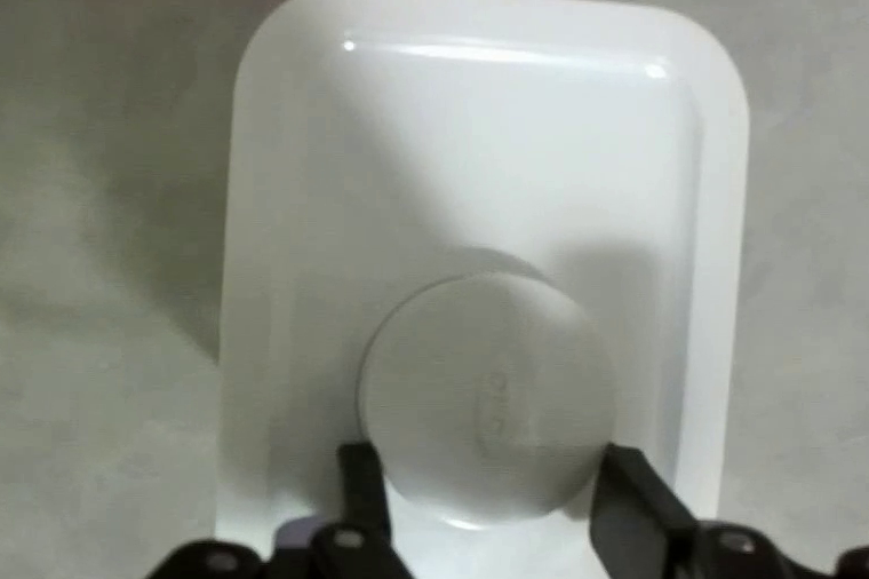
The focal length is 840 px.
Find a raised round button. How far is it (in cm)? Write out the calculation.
Pixel: (487, 390)
Endpoints: (361, 424), (612, 374)
Size in pixels = √((612 − 361)² + (424 − 374)²) = 256 px
Physical size ≈ 5.1 cm
Distance from the camera = focal length × physical size / size in pixels = 840 × 5.1 / 256 = 16.7 cm
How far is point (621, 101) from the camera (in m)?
0.17
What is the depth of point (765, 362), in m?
0.39
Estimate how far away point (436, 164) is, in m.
0.17
